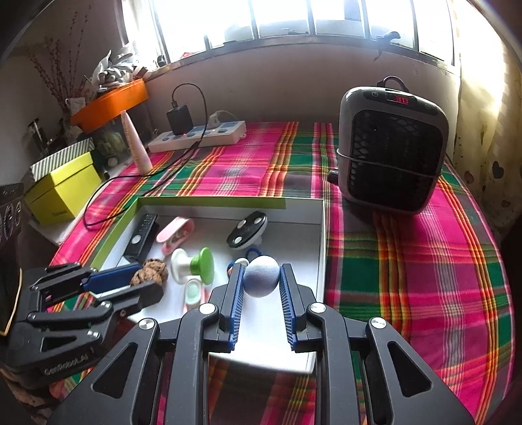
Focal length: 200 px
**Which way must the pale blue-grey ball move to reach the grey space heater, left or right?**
right

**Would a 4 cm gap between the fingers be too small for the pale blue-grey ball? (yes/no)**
No

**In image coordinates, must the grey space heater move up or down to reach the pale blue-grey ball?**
down

